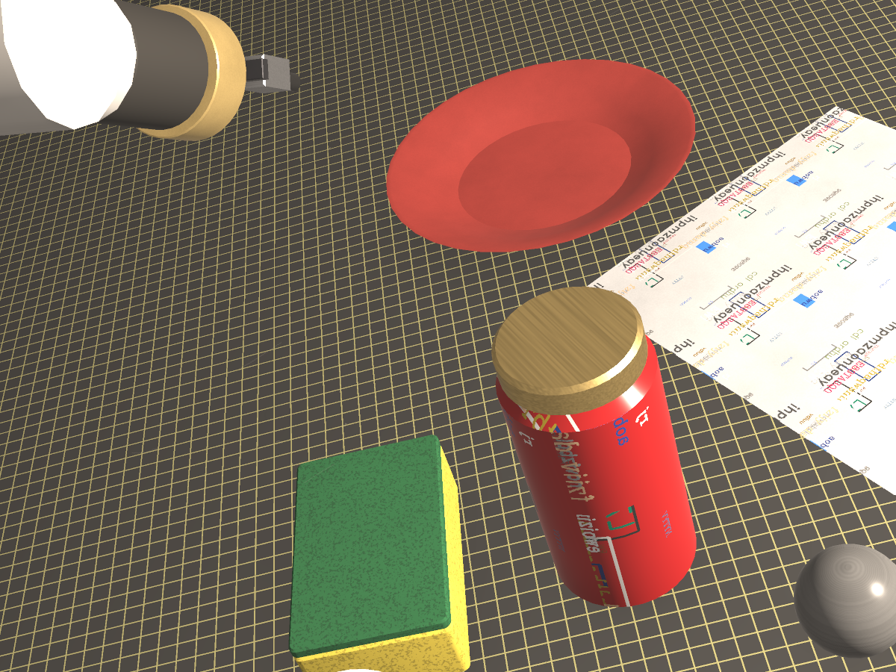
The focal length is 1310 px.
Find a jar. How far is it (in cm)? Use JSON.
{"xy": [596, 443], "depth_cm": 50.2}
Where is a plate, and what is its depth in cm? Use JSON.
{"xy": [540, 155], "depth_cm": 83.7}
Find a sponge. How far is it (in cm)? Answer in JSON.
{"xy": [378, 563], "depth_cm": 58.2}
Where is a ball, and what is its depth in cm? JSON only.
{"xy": [848, 600], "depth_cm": 50.6}
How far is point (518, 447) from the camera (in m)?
0.527
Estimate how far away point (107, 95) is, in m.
0.616
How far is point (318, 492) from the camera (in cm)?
62.3
